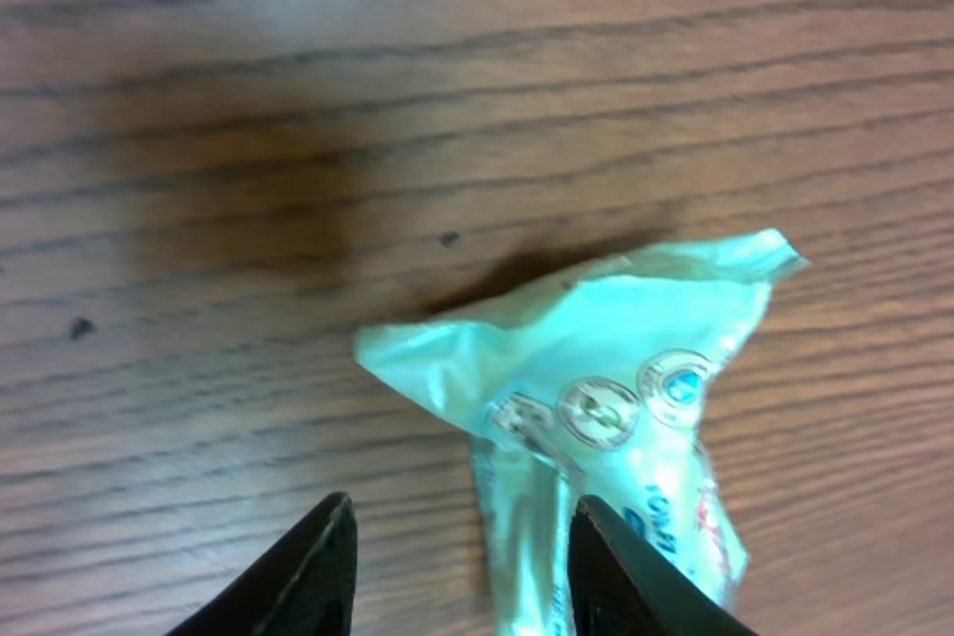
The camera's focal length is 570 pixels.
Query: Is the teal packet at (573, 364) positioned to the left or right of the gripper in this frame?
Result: That's right.
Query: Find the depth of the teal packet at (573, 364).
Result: Roughly 117 millimeters.
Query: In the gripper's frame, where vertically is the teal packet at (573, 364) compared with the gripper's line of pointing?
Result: A correction of 13 millimeters up.
